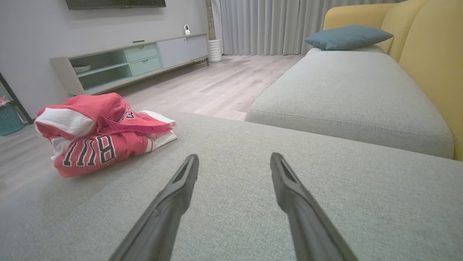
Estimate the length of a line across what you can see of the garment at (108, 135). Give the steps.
Actual size ≈ 12.9 cm
Endpoints: (94, 95), (117, 161)
Apparent size = √((117 - 94)² + (161 - 95)²) = 70 px
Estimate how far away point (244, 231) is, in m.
0.197
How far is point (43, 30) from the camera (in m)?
1.486
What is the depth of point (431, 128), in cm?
40.5
